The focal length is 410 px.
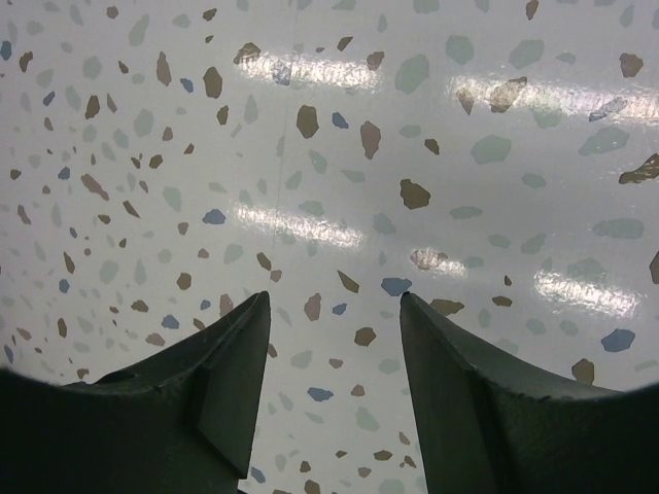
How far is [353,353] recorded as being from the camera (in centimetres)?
27.1

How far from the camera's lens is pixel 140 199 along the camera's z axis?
0.30 metres

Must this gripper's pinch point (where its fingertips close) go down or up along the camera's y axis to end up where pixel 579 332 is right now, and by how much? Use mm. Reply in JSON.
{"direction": "down", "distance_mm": 25}

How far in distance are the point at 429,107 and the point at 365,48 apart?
49 millimetres

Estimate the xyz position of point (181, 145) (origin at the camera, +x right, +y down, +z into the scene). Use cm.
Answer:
(-10.8, -7.5, 27.9)

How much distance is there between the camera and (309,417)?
0.30m

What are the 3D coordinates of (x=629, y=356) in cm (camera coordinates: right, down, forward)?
(15.4, 5.5, 21.1)

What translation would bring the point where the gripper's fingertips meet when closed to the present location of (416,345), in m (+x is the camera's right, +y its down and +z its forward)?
(0.025, 0.009, -0.030)

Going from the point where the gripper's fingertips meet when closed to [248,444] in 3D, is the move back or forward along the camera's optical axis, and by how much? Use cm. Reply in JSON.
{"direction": "back", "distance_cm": 3.6}

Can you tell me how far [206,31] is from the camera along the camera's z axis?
0.25 meters

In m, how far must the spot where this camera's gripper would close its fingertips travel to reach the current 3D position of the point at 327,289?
0.12

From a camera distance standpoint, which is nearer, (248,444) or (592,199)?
(248,444)

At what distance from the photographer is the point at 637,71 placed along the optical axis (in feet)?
0.60

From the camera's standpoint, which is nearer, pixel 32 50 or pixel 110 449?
pixel 110 449

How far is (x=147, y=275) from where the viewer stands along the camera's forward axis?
0.32m

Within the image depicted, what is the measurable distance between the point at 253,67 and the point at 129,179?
5.27 inches

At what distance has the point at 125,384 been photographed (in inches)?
2.58

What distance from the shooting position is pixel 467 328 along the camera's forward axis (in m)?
0.24

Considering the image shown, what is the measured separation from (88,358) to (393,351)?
0.969ft

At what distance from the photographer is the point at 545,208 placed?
8.21 inches

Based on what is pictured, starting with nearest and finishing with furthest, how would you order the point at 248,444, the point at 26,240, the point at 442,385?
the point at 442,385 → the point at 248,444 → the point at 26,240

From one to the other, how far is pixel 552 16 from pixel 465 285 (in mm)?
140

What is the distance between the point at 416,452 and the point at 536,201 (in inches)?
7.14

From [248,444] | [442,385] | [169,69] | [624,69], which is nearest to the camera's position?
[442,385]

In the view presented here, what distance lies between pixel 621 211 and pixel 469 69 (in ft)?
0.34

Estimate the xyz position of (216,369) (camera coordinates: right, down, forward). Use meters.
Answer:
(-0.025, 0.024, 0.083)

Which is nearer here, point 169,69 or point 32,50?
point 169,69
